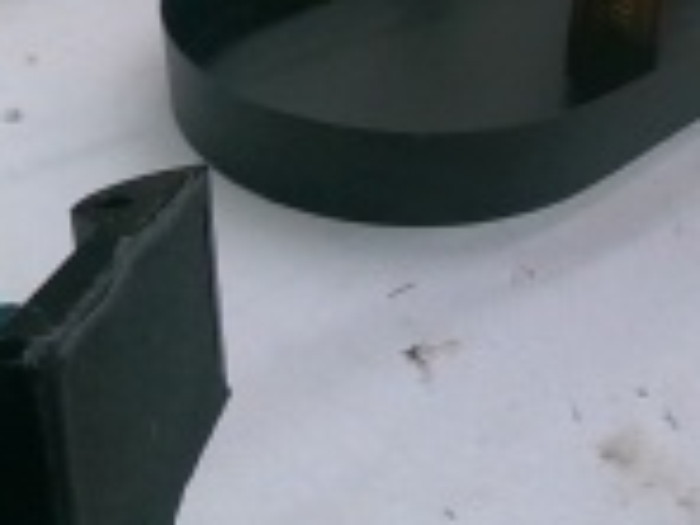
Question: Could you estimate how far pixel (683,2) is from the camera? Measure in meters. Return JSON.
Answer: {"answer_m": 0.371}

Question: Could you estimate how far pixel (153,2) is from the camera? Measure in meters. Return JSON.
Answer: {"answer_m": 0.377}

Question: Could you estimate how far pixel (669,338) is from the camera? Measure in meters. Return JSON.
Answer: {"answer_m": 0.240}

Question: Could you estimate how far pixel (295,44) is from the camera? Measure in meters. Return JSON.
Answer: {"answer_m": 0.348}

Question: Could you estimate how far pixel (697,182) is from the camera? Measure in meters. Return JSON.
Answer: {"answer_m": 0.287}

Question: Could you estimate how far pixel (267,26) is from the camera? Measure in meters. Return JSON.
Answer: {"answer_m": 0.357}

